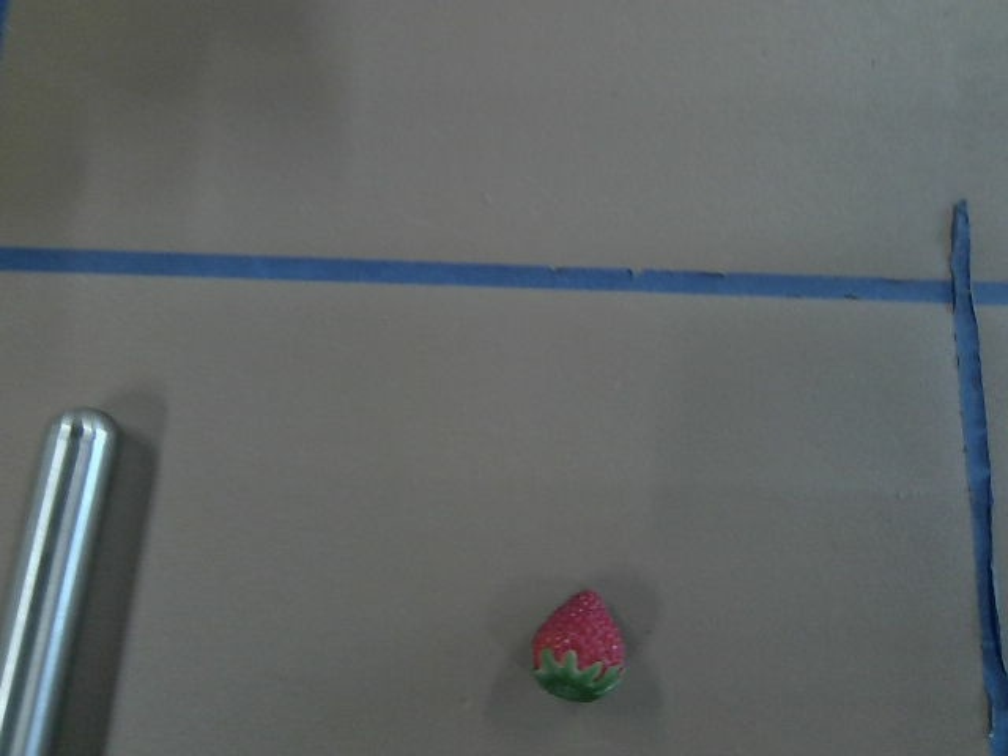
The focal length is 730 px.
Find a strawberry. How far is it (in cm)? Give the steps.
Location: (578, 644)
Opposite edges: (554, 613), (601, 695)
Size in pixels = √((601 - 554)² + (695 - 613)²) = 95 px
Actual size ≈ 3.0 cm
Depth = focal length × actual size / size in pixels = 730 × 3.0 / 95 = 23.1 cm
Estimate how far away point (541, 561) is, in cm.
26.9
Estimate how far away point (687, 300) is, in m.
0.289
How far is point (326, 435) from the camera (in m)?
0.274
